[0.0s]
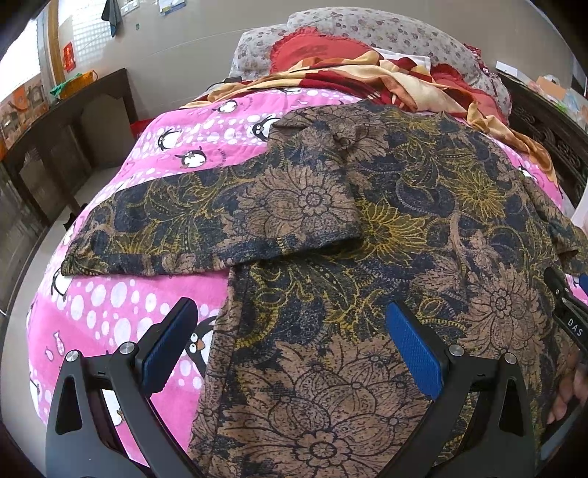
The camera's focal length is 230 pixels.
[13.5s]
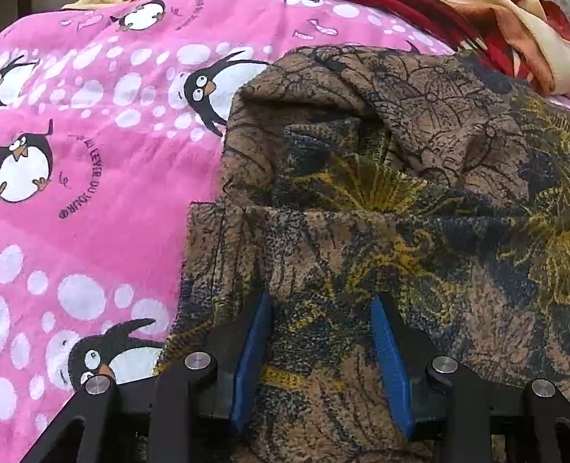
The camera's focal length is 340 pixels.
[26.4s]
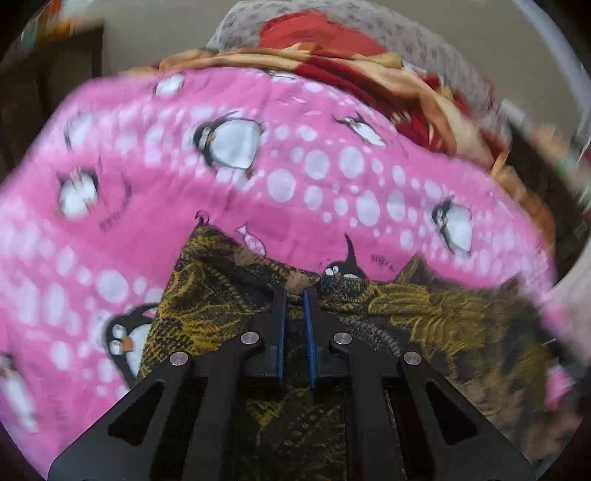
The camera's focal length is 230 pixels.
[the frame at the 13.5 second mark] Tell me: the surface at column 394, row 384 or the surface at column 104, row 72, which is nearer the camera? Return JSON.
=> {"value": "surface at column 394, row 384"}
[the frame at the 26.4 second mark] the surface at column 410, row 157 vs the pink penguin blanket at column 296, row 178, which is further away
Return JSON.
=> {"value": "surface at column 410, row 157"}
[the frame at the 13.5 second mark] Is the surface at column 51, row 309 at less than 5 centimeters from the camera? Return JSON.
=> {"value": false}
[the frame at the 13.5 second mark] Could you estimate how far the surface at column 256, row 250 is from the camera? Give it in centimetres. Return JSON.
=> {"value_cm": 11.1}
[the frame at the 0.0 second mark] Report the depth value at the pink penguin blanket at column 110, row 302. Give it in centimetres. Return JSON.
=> {"value_cm": 14.3}
